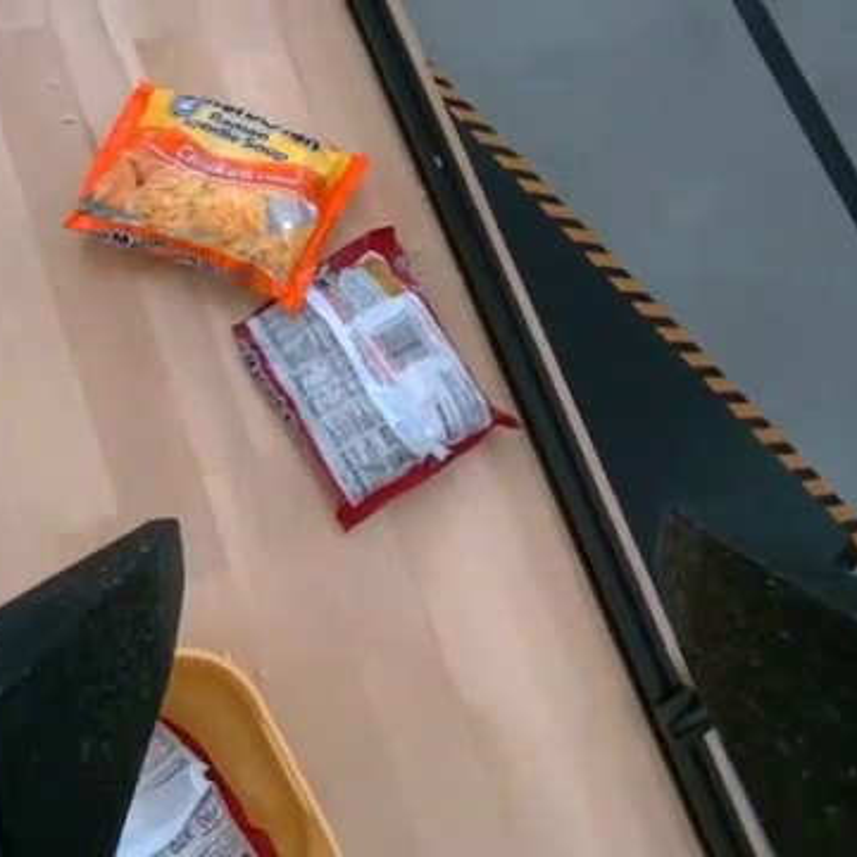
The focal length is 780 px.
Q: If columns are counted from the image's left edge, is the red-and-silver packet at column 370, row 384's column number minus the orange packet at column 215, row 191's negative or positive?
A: positive
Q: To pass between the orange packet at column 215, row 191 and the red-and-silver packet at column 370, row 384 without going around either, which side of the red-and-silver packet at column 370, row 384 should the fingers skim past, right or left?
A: left
